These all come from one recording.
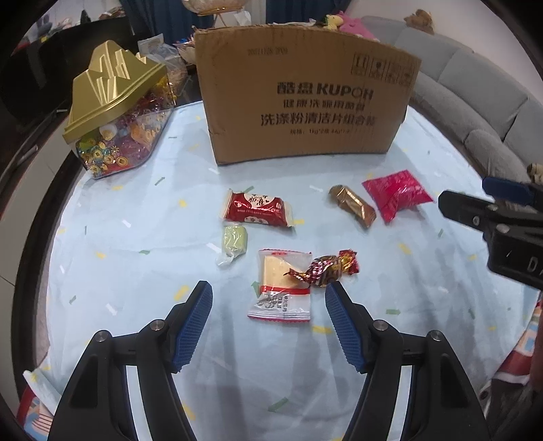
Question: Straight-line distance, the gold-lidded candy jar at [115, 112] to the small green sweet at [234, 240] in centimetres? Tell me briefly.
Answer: Straight line: 20.7 centimeters.

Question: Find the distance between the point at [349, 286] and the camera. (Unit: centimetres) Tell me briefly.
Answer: 15.5 centimeters, roughly.

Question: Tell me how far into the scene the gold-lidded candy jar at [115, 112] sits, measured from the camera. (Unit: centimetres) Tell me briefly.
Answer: Roughly 16.2 centimeters.

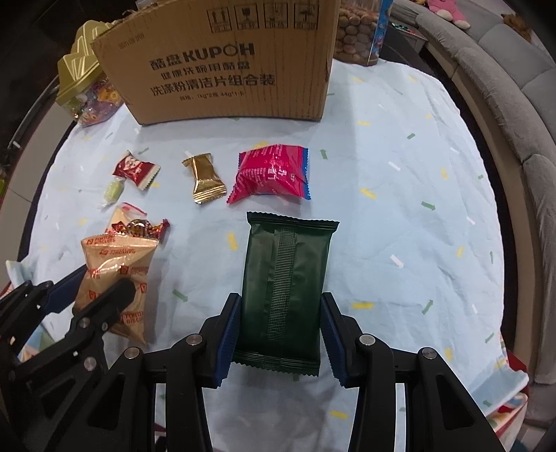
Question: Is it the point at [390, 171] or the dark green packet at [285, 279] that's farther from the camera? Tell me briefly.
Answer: The point at [390, 171], by depth.

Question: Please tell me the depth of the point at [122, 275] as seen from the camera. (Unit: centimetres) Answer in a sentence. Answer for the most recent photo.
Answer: It's about 11.1 centimeters away.

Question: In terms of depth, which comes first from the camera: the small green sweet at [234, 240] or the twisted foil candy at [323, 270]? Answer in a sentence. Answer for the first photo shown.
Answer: Pretty sure it's the twisted foil candy.

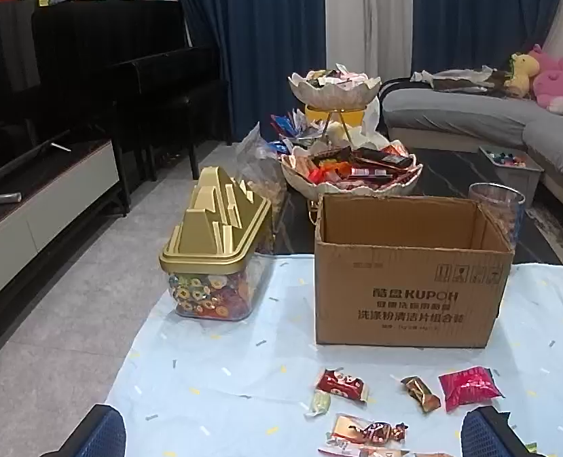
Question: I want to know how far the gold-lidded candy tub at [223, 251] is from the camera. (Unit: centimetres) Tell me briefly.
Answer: Around 54.9 centimeters.

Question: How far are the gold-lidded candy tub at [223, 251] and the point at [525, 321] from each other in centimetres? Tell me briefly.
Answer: About 45.2 centimeters, straight-line.

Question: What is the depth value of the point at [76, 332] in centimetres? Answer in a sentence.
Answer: The point at [76, 332] sits about 121.6 centimeters away.

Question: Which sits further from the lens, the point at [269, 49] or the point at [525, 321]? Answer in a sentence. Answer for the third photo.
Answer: The point at [269, 49] is the more distant one.

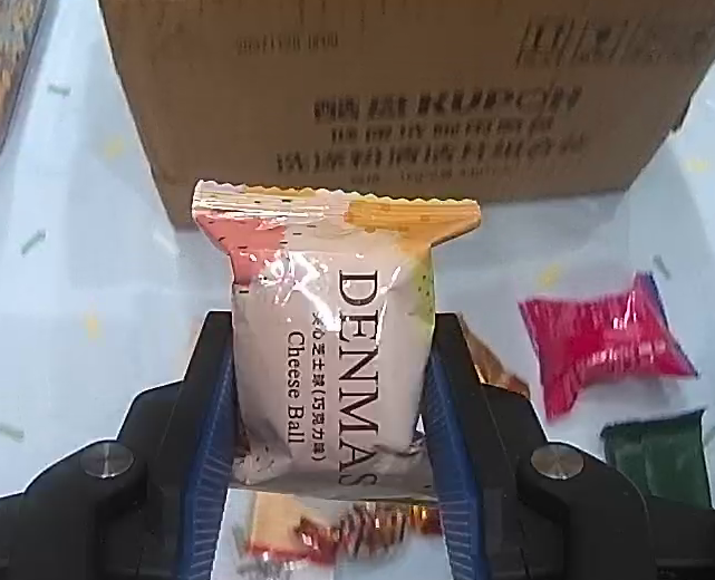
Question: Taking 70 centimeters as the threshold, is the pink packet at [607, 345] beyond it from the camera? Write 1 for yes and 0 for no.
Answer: 0

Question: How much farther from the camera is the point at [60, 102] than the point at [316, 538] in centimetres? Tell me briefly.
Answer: 8.6 centimeters.

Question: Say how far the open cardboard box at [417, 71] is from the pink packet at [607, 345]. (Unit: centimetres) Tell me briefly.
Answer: Looks like 13.9 centimeters.

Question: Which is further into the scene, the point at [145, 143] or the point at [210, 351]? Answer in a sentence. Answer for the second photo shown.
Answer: The more distant is the point at [145, 143].

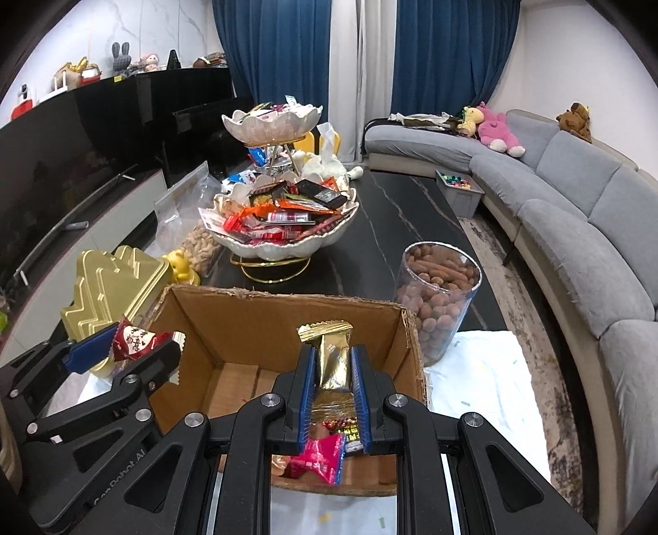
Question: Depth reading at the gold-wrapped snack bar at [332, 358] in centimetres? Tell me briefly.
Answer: Maybe 11.4 centimeters.

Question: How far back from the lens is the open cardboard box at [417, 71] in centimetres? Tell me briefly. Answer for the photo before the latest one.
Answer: 22.7 centimeters.

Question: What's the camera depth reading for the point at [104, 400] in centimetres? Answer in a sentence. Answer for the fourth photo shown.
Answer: The point at [104, 400] sits about 28.6 centimeters away.

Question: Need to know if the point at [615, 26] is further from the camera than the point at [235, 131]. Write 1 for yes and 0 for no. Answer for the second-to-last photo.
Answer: 0

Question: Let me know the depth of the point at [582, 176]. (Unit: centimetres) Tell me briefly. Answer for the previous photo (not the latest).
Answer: Maybe 31.5 centimeters.

